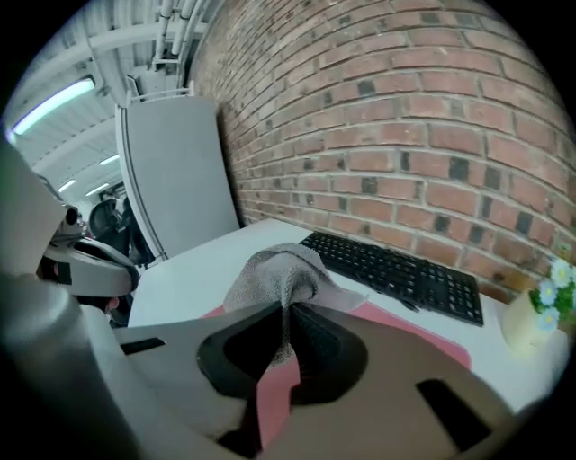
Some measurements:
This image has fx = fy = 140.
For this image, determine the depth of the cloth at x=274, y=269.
Somewhere near 4.5 inches.

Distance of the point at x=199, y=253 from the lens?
Close to 17.0 inches.

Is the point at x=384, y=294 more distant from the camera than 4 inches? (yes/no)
Yes

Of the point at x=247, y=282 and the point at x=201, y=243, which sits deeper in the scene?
The point at x=201, y=243.

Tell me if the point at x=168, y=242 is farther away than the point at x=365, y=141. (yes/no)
Yes

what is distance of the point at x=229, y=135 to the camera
That's 26.8 inches.

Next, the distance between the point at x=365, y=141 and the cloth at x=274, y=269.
13.3 inches

